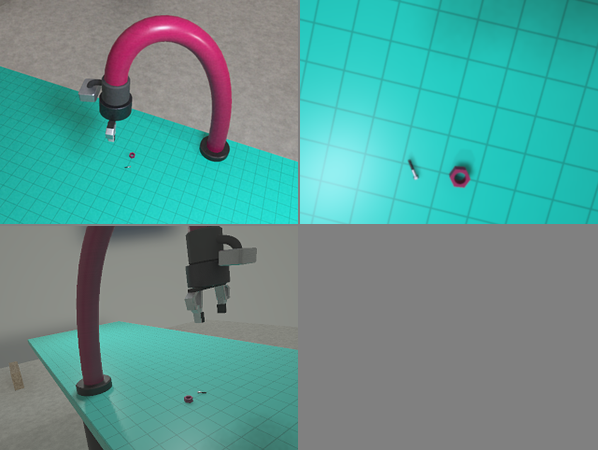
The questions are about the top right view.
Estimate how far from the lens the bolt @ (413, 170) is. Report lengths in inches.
Maybe 10.3 inches.
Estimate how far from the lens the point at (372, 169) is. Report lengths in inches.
Maybe 10.3 inches.
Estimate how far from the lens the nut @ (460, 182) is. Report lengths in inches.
Maybe 10.4 inches.
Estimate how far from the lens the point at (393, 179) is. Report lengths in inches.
Maybe 10.4 inches.
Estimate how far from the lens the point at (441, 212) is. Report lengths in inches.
Maybe 10.7 inches.
